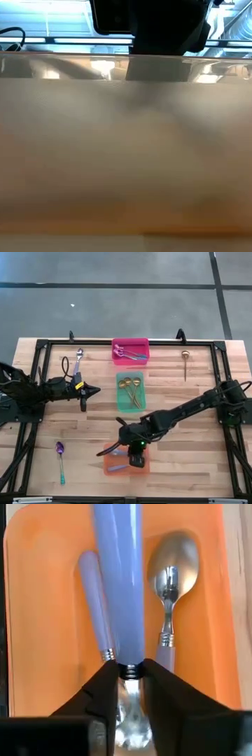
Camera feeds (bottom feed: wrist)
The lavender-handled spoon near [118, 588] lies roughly 1.7in from the fingertips.
